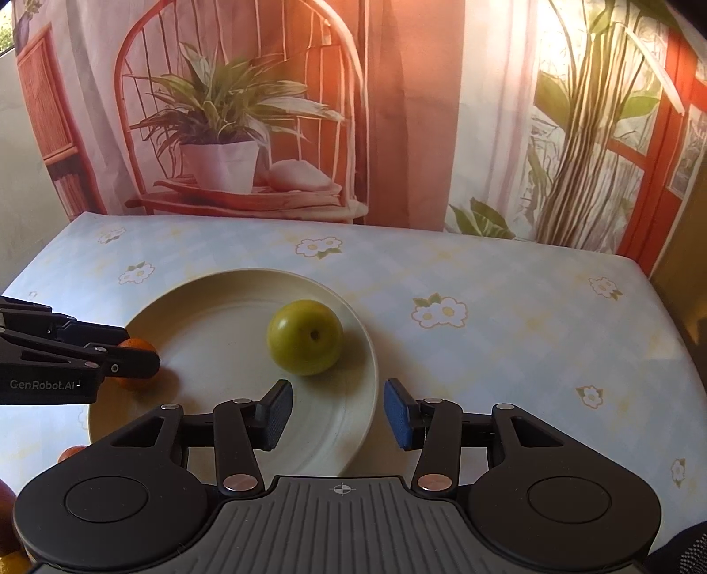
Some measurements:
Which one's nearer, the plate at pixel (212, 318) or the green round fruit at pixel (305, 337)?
green round fruit
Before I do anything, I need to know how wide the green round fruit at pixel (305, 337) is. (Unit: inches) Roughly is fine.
2
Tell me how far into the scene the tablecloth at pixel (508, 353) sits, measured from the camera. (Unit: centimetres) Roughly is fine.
22
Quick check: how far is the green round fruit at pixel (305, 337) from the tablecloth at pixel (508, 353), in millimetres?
149
